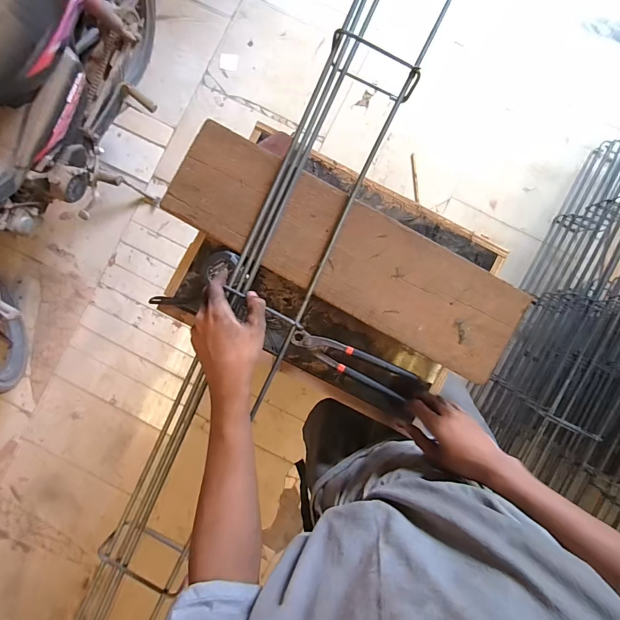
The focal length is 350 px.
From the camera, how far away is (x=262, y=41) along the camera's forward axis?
1561mm

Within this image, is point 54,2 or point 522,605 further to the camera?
point 54,2

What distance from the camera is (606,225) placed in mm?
1163

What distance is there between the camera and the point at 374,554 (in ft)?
1.073

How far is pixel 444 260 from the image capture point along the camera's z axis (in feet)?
1.414

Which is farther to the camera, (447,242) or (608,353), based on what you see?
(608,353)

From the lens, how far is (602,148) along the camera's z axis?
4.418ft

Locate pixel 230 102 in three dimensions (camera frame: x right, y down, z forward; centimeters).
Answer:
(-34.7, -93.4, 156.1)

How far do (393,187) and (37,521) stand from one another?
2.148 meters

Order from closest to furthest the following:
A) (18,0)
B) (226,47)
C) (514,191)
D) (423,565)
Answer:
(423,565) < (18,0) < (514,191) < (226,47)

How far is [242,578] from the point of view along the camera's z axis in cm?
37.3

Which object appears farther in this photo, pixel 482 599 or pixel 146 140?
pixel 146 140

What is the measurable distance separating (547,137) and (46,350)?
244.9 centimetres

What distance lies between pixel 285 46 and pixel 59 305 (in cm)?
154.1

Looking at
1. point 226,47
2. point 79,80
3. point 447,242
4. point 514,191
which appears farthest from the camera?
point 226,47

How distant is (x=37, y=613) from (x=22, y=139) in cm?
200.8

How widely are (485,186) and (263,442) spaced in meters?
1.523

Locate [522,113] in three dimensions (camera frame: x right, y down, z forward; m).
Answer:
(0.957, -0.884, 1.450)

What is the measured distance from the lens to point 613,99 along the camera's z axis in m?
1.370

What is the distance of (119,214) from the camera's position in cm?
160.6

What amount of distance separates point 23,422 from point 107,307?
71.1 centimetres

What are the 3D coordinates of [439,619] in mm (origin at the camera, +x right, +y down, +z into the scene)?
(90, 212, 237)

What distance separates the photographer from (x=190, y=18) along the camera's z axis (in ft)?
5.273
